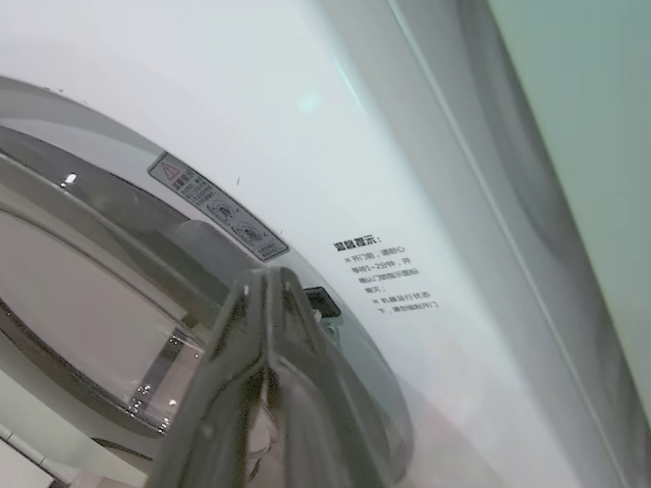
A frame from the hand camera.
Measured from the camera, the point at (293, 39) is six inches away.
From the viewpoint of this photo, the point at (279, 101) is seven inches away.
Of the point at (526, 442) and the point at (118, 1), the one nearer the lens is the point at (118, 1).
Measured from the camera, the point at (592, 56) is five inches away.
The actual distance between the point at (526, 442) and the point at (217, 80) is close to nine inches.
From the lens, the point at (217, 80) is about seven inches away.
